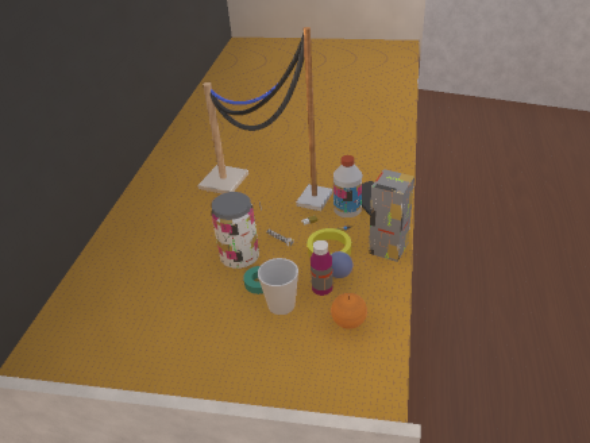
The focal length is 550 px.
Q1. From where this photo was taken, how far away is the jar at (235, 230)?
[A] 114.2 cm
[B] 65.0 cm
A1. A

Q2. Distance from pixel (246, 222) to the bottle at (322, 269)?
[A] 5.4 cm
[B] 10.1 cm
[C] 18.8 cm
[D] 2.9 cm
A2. C

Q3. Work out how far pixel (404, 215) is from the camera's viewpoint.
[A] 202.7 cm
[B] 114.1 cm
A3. B

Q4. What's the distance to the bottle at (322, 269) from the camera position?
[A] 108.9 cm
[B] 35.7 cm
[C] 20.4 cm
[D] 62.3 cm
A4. A

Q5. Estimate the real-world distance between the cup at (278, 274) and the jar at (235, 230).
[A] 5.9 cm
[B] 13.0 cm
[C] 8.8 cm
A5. B

